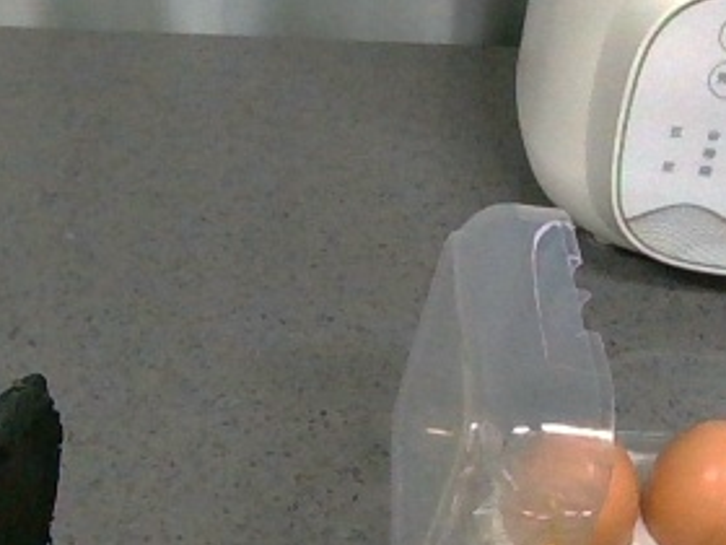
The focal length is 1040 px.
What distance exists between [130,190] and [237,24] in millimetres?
206

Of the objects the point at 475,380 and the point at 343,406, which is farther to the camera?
the point at 343,406

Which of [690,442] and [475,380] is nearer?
[475,380]

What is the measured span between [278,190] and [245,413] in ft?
0.534

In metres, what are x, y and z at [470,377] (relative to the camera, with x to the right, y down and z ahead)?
(0.024, 0.023, 0.234)

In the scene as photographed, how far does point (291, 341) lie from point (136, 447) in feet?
0.273

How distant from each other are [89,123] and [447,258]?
1.229 feet

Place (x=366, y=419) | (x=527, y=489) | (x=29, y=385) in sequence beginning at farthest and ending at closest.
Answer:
(x=366, y=419)
(x=527, y=489)
(x=29, y=385)

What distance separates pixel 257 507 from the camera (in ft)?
1.224

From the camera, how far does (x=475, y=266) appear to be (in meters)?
0.264

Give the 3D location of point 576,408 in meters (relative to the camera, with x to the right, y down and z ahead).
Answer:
(0.046, 0.029, 0.223)

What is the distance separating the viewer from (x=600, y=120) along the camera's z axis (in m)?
0.439

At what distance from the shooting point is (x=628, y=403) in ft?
1.400

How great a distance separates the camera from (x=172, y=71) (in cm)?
65.1

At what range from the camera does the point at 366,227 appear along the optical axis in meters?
0.517

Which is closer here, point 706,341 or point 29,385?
point 29,385

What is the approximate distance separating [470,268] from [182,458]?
17.3 cm

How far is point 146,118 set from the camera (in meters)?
0.598

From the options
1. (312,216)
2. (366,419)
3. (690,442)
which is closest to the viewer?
(690,442)

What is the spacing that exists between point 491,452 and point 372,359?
0.215m

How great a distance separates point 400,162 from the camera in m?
0.571

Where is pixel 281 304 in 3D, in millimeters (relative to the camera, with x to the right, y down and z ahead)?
(-36, 14, 464)

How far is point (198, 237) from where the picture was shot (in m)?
0.505
